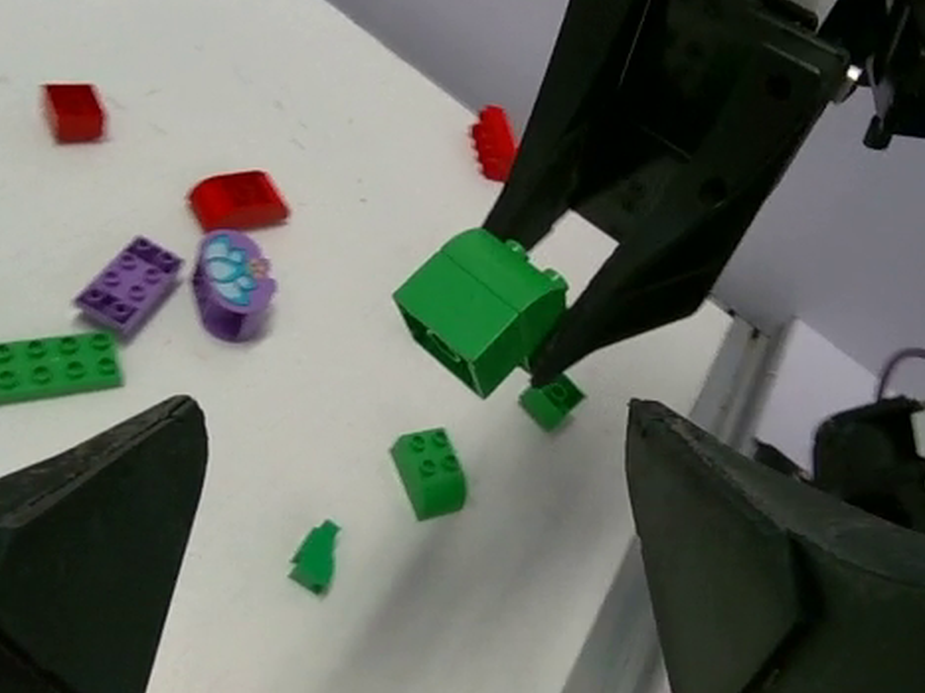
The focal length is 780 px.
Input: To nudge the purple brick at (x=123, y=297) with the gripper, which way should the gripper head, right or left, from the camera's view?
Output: left
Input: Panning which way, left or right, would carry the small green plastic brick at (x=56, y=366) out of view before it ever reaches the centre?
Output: right
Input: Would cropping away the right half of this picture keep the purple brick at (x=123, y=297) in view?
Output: yes
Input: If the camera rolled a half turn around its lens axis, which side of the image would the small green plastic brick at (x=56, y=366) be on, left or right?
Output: right
